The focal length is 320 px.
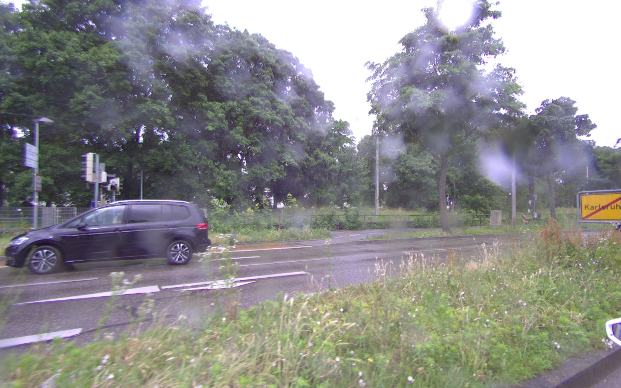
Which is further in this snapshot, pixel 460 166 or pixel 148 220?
pixel 460 166

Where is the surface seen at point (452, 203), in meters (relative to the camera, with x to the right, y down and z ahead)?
(18.73, 0.88, 42.79)

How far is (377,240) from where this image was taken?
1470 cm

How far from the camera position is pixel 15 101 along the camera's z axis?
19550 millimetres

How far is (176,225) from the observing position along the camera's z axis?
8.28 m

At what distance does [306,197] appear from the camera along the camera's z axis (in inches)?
1418

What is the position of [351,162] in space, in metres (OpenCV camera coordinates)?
(4.73, -3.93, 38.93)

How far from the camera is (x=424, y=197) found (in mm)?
38666

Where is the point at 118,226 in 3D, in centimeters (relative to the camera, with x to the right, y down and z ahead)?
(-471, 71, 774)

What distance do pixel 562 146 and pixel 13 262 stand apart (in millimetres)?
30296

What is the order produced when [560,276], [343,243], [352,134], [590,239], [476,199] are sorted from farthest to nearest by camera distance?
[352,134]
[476,199]
[343,243]
[590,239]
[560,276]

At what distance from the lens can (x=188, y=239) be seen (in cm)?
857

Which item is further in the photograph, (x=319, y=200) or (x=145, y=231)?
(x=319, y=200)

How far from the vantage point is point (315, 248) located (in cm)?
1529

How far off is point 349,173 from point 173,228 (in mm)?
31428

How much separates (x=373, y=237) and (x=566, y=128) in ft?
70.7

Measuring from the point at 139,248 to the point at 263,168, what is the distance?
21213 millimetres

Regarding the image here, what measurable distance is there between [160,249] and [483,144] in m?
43.7

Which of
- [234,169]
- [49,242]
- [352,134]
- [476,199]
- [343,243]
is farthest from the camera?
[352,134]

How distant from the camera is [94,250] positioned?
295 inches

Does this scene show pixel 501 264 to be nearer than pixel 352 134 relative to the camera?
Yes

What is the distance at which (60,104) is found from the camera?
2134 centimetres

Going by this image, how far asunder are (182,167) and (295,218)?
1171 centimetres
